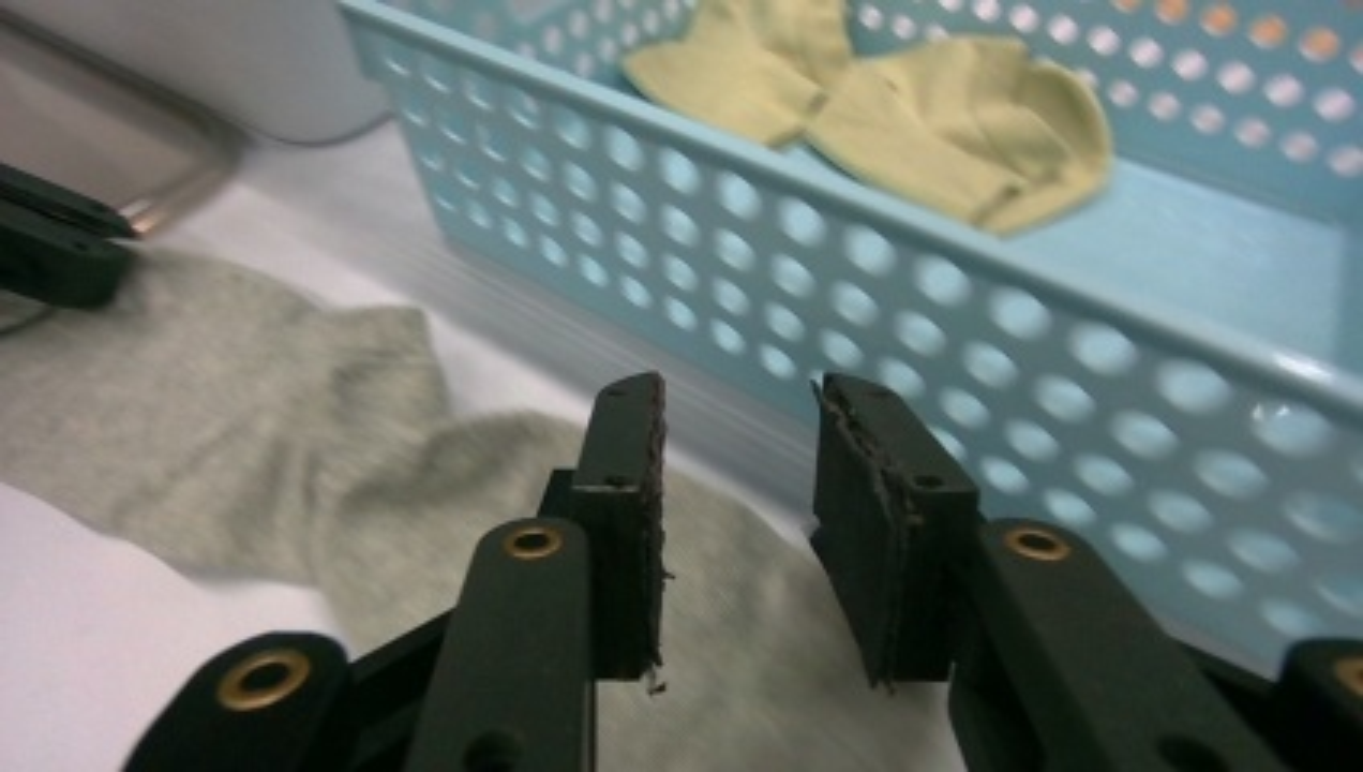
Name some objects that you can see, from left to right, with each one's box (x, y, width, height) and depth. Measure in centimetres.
gray cloth: [0, 254, 958, 518], 18.6 cm
light blue plastic basket: [344, 0, 1019, 669], 11.9 cm
yellow cloth: [624, 0, 228, 145], 29.0 cm
yellow cloth: [807, 39, 305, 196], 26.0 cm

